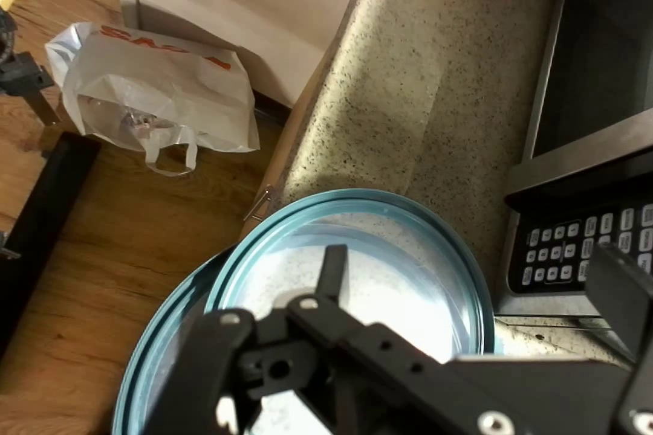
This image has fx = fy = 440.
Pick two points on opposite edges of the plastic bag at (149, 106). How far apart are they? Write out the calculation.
Physical size ~ 26.3 cm
Edge pixels: (139, 151), (166, 35)
Apparent size = sqrt((166 - 139)**2 + (151 - 35)**2) = 119 px
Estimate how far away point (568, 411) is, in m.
0.082
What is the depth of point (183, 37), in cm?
101.5
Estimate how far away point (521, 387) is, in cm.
8.8
